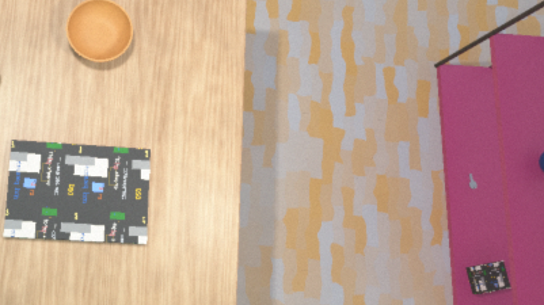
Between the bowl seen at x=99, y=30 and the spot at pixel x=508, y=4, which is at greater depth? Answer in JSON. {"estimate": "spot at pixel x=508, y=4"}
Relative to the camera, is the spot at pixel x=521, y=292 farther off than the spot at pixel x=7, y=236? Answer in JSON. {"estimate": true}
Looking at this photo, is the book seen at x=78, y=193 or the spot at pixel x=486, y=29 farther from where the picture was taken? Answer in JSON. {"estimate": "spot at pixel x=486, y=29"}
Which lies at a shorter distance from the camera: the spot at pixel x=480, y=256 or the spot at pixel x=194, y=278? Answer in JSON. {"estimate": "spot at pixel x=194, y=278"}
Depth of the spot at pixel x=114, y=12 from the viewer in mm? Answer in JSON. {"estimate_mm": 1126}
